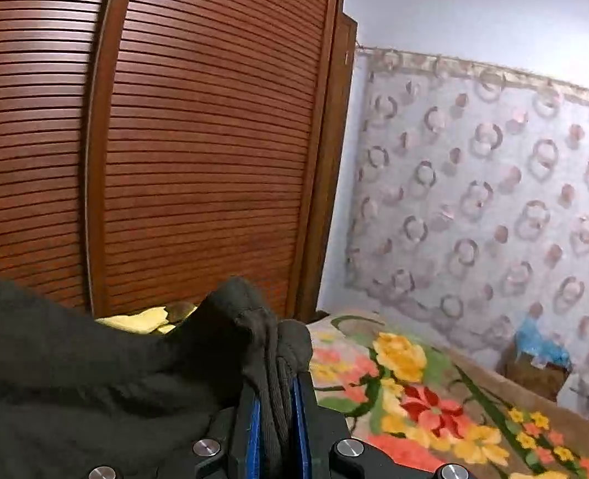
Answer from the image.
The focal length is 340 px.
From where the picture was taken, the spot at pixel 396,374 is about 0.94 metres away.
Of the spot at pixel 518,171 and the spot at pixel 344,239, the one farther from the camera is the spot at pixel 344,239.
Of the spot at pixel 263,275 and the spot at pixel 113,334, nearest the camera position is the spot at pixel 113,334.
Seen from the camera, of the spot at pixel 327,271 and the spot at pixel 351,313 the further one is the spot at pixel 327,271.
